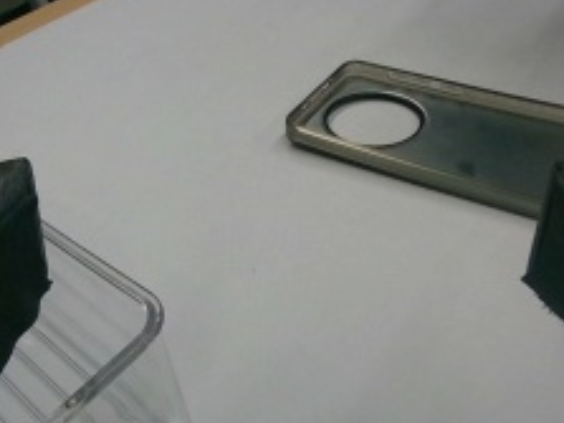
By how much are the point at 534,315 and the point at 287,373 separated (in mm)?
95

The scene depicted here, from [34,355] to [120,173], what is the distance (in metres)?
0.12

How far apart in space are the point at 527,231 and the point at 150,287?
0.533 feet

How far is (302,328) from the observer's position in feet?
0.69

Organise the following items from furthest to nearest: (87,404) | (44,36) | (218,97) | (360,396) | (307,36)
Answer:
(44,36) → (307,36) → (218,97) → (360,396) → (87,404)

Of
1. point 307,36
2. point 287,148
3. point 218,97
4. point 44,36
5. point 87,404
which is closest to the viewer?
point 87,404

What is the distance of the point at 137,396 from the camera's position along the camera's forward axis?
133mm

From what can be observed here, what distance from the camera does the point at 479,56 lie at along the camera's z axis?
0.35m

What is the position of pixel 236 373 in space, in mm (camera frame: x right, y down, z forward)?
(-17, 59, 198)

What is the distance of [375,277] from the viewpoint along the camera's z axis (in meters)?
0.23

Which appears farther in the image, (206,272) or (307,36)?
(307,36)

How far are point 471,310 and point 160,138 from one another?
19.4 centimetres

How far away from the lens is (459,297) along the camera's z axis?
0.711 ft

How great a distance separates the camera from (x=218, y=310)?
0.22m

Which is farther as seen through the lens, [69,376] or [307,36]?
[307,36]

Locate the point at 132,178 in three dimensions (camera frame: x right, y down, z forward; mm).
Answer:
(-80, -18, 290)

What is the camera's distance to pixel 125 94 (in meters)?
0.36

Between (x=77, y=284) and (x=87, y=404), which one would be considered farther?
(x=77, y=284)

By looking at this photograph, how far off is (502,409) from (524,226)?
0.09m

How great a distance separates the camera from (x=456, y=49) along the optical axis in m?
0.36

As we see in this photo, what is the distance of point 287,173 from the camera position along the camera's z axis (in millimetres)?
283

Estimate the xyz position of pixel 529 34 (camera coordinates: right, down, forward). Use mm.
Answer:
(163, -117, 372)

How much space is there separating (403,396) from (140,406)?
0.09 metres
